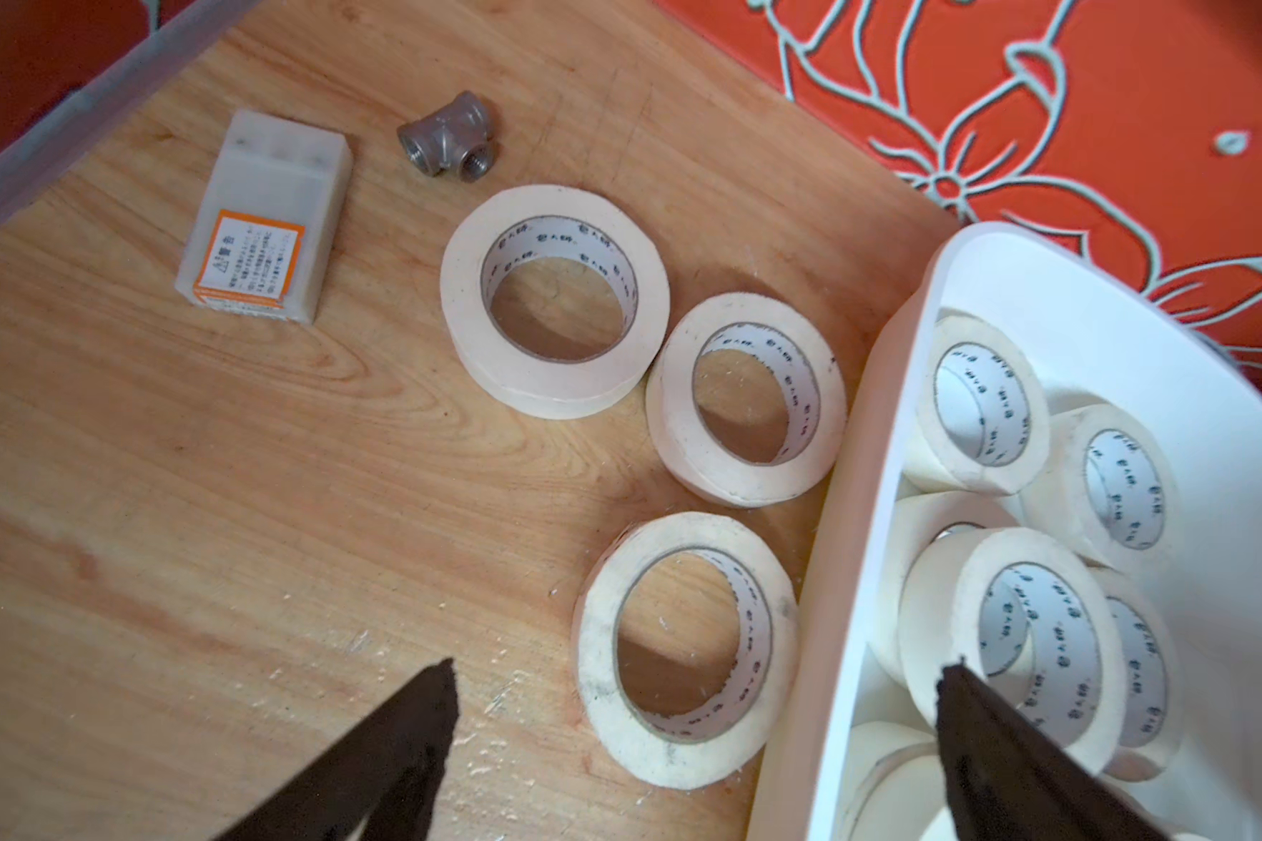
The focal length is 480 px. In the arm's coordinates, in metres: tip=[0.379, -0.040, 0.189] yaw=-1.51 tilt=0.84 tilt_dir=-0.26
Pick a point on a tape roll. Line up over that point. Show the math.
Tape roll: pixel (540, 222)
Where the gripper would land: (590, 630)
Offset right in the picture ≈ -0.038 m
Offset up in the picture ≈ 0.195 m
Picture right, in the arm's axes = (cos(yaw), sin(yaw)) = (cos(-1.51), sin(-1.51)) = (0.061, -0.998)
Picture up, in the arm's axes = (-sin(yaw), cos(yaw)) = (0.998, 0.061)
Move = offset right × picture right + offset up × picture up = -0.038 × (0.061, -0.998) + 0.195 × (0.998, 0.061) = (0.192, 0.050) m
Target = tip + move = (0.379, -0.040) + (0.192, 0.050) = (0.571, 0.010) m
Length of the move = √(0.192² + 0.050²) = 0.198 m
Lined up already (within 0.02 m)? 0.198 ≥ 0.02, so no
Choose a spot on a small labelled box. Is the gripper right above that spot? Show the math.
Small labelled box: pixel (259, 242)
Where the gripper would land: (590, 630)
Offset right in the picture ≈ -0.164 m
Offset up in the picture ≈ 0.164 m
Picture right, in the arm's axes = (cos(yaw), sin(yaw)) = (cos(-1.51), sin(-1.51)) = (0.061, -0.998)
Picture up, in the arm's axes = (-sin(yaw), cos(yaw)) = (0.998, 0.061)
Move = offset right × picture right + offset up × picture up = -0.164 × (0.061, -0.998) + 0.164 × (0.998, 0.061) = (0.154, 0.174) m
Target = tip + move = (0.379, -0.040) + (0.154, 0.174) = (0.533, 0.134) m
Length of the move = √(0.154² + 0.174²) = 0.232 m
Lined up (within 0.02 m)? 0.232 ≥ 0.02, so no
